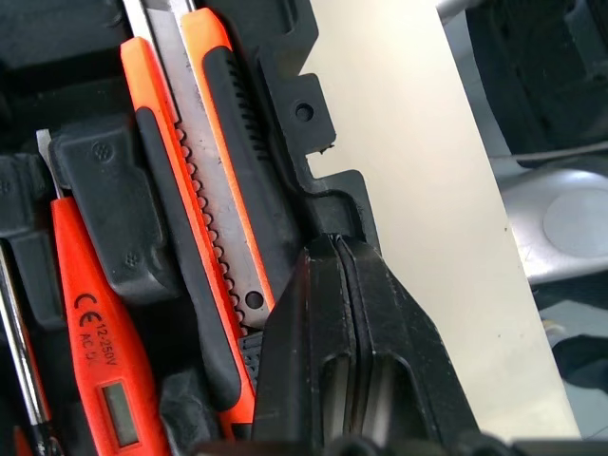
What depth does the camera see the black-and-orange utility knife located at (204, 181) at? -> 10 centimetres.
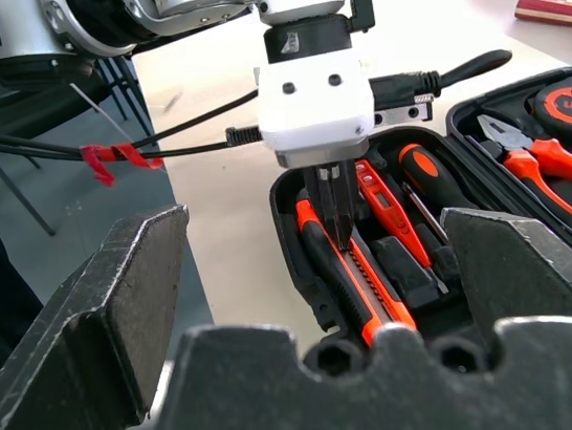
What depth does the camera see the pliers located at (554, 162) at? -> 26 centimetres.
